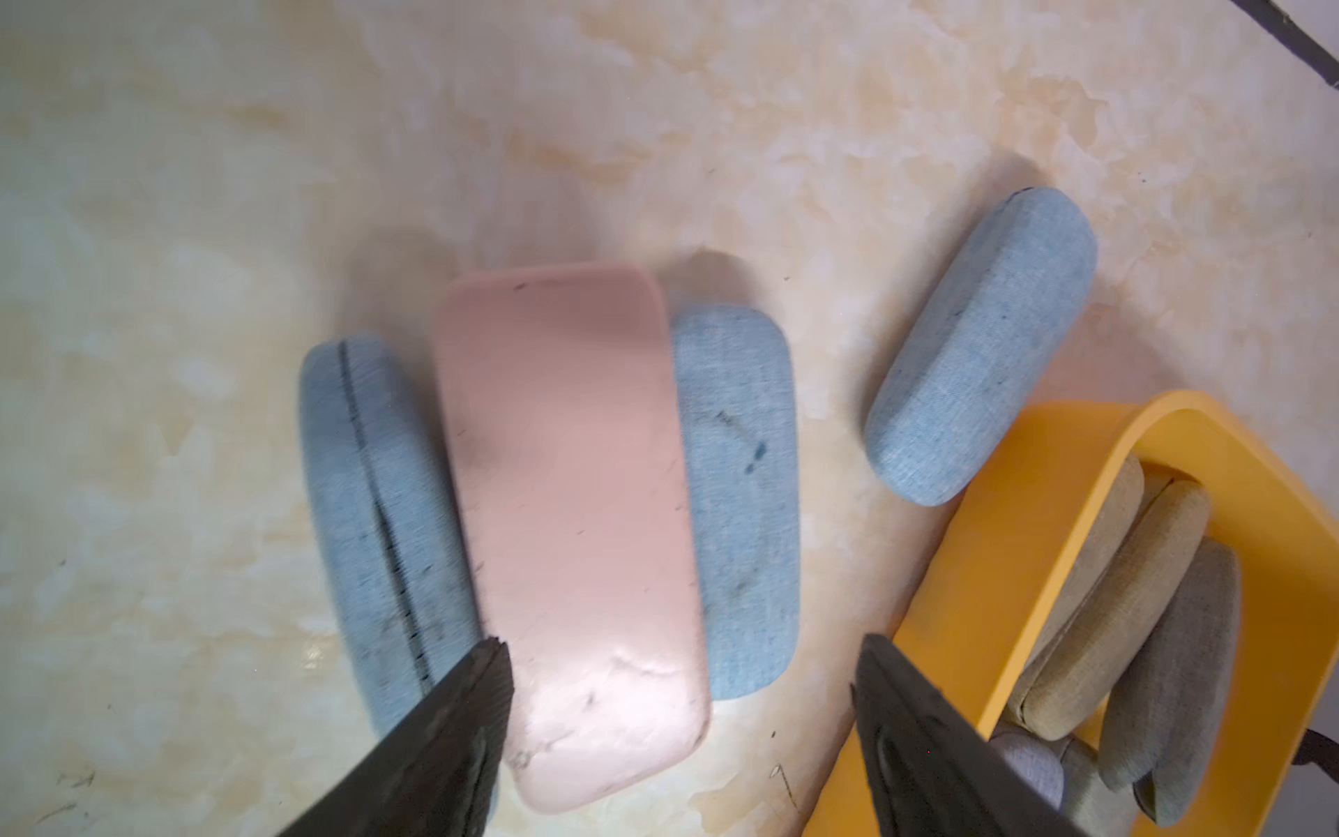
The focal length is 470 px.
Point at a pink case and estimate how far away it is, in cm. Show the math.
Pixel: (555, 358)
Edges: (543, 268), (605, 794)
Size in pixels = sqrt((605 - 543)**2 + (794 - 268)**2) = 530 px
Real size ~ 15.7 cm
Distance = focal length * real size / size in pixels = 470 * 15.7 / 530 = 13.9 cm
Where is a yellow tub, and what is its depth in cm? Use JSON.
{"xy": [1015, 536], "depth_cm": 21.7}
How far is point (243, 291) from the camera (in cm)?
15.8
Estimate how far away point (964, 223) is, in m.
0.239
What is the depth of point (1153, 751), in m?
0.239
